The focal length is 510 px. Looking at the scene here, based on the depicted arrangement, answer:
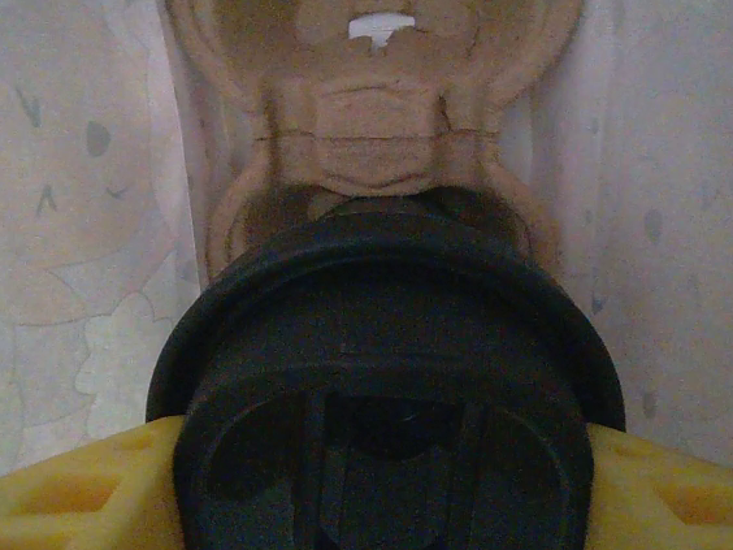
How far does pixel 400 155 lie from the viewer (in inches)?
5.71

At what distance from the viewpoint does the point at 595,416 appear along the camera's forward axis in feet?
0.30

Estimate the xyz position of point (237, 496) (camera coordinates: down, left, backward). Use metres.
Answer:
(0.033, 0.019, -0.078)

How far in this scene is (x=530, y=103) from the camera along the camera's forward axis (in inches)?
6.30

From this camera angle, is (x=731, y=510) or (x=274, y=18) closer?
(x=731, y=510)

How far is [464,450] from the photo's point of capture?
0.244 ft

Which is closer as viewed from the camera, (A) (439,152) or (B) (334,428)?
(B) (334,428)

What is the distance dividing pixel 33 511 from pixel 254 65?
0.382 ft

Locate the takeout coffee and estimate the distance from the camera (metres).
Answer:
(382,343), 0.068 metres

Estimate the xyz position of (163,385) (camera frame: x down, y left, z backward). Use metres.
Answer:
(0.019, 0.035, -0.089)

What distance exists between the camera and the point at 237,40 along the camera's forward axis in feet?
0.45

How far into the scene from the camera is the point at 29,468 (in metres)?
0.07

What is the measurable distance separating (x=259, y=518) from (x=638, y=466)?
0.189ft

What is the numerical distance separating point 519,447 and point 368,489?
0.078 ft

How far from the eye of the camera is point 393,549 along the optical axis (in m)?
0.08

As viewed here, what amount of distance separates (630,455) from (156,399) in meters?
0.08

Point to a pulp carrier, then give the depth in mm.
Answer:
(380, 122), 141 mm

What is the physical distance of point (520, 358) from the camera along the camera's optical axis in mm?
73

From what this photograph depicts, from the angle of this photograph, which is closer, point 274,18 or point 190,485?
point 190,485
